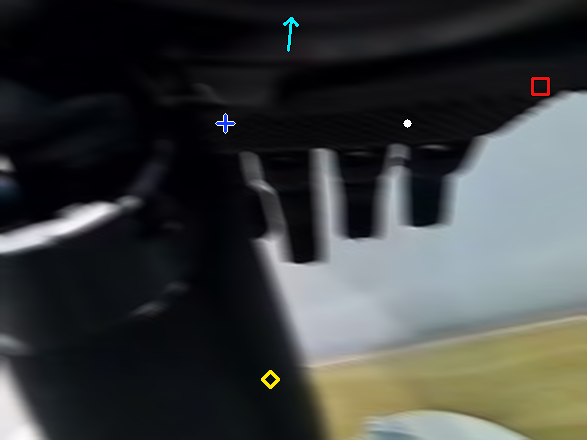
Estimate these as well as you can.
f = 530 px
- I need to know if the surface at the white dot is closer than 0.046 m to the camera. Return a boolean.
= false
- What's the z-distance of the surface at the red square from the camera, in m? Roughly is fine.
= 0.06
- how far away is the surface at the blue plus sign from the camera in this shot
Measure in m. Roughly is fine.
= 0.07
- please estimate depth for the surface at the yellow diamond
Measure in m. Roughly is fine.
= 0.06
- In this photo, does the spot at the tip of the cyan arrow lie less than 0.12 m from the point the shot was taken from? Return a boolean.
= true
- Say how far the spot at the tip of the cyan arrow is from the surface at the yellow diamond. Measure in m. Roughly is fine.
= 0.04
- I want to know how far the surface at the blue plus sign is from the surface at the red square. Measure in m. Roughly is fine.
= 0.04
